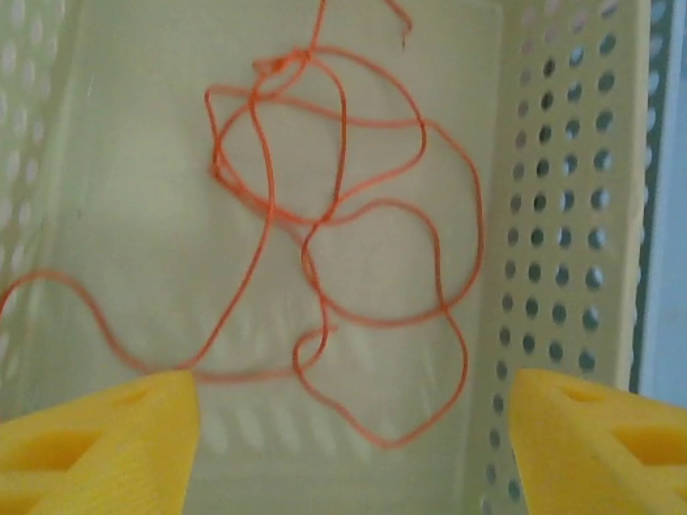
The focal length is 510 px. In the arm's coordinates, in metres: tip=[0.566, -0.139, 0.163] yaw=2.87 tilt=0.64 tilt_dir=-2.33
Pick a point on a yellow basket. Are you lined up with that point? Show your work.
Yellow basket: pixel (566, 188)
Where the gripper would land, going straight down: (250, 319)
Gap right in the picture ≈ 0.118 m
Gap up in the picture ≈ 0.051 m
Picture right, in the arm's axes = (cos(yaw), sin(yaw)) = (cos(2.87), sin(2.87)) = (-0.963, 0.268)
Picture up, in the arm's axes = (-sin(yaw), cos(yaw)) = (-0.268, -0.963)
Move = gap right × picture right + gap up × picture up = 0.118 × (-0.963, 0.268) + 0.051 × (-0.268, -0.963) = (-0.127, -0.017) m
New position = tip + move = (0.566, -0.139) + (-0.127, -0.017) = (0.439, -0.156) m
Distance to move = √((-0.127)² + (-0.017)²) = 0.128 m
Lined up (within 0.02 m)? 0.128 ≥ 0.02, so no
